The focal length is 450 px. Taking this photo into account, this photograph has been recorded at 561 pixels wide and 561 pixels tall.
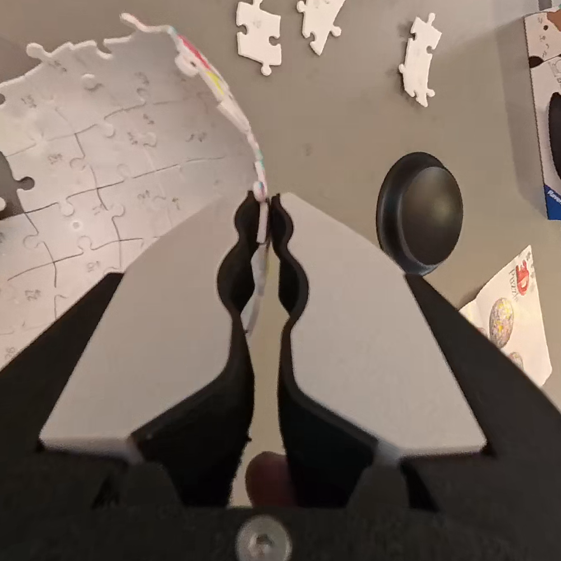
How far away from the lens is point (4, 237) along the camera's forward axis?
17.5 cm

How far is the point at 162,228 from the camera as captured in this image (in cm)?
18.5

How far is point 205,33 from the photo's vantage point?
21.5cm

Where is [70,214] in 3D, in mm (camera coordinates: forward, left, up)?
(181, 86, 29)

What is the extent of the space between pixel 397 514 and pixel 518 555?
0.013m

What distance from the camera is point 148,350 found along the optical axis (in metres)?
0.078

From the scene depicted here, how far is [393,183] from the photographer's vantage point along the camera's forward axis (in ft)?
0.998

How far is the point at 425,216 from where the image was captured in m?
0.316

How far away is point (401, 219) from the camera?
30.2 centimetres

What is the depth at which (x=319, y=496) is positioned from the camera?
0.242 m

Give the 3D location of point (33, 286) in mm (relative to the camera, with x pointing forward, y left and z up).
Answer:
(180, 99, -1)

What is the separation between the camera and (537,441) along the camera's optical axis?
0.222 ft

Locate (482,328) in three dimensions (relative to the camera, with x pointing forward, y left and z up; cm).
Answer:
(40.2, -17.4, -3.8)
